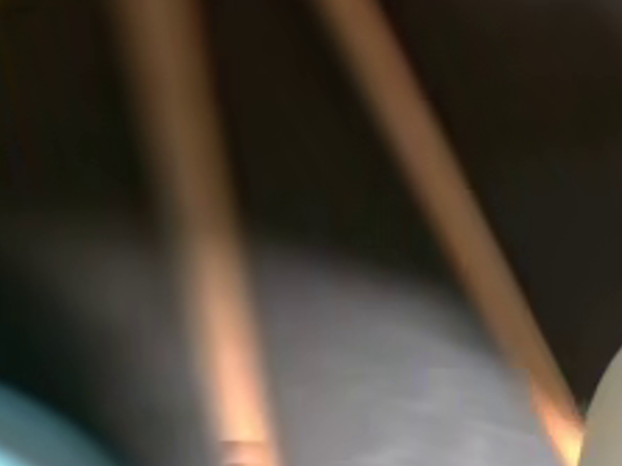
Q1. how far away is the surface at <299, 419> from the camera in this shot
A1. 16.9cm

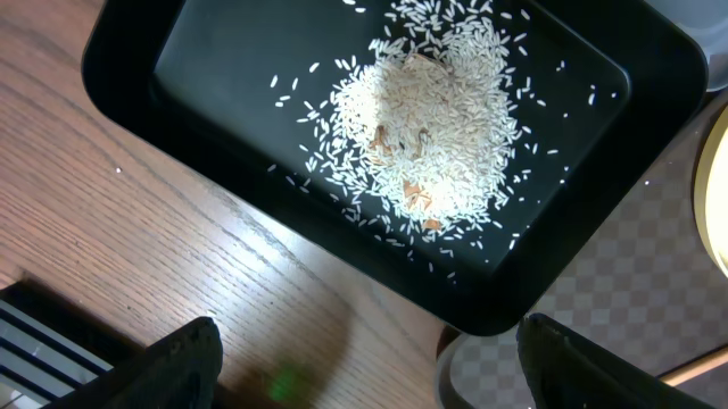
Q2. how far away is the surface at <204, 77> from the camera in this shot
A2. 21.9cm

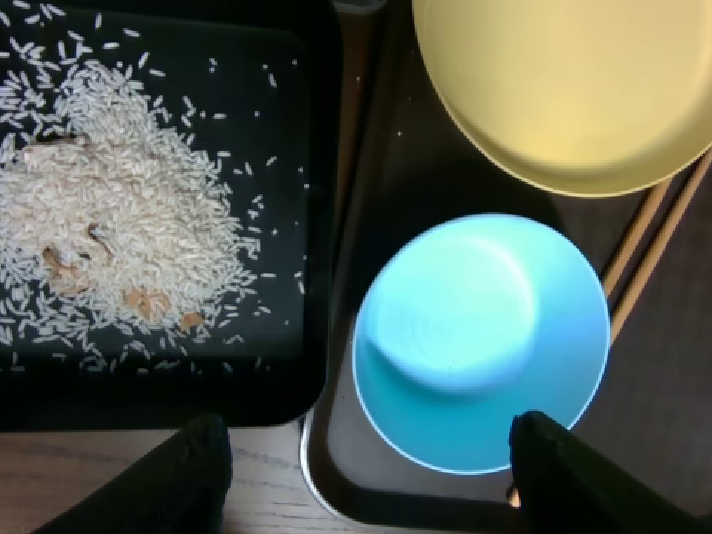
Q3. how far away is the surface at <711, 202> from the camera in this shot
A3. 26.6cm

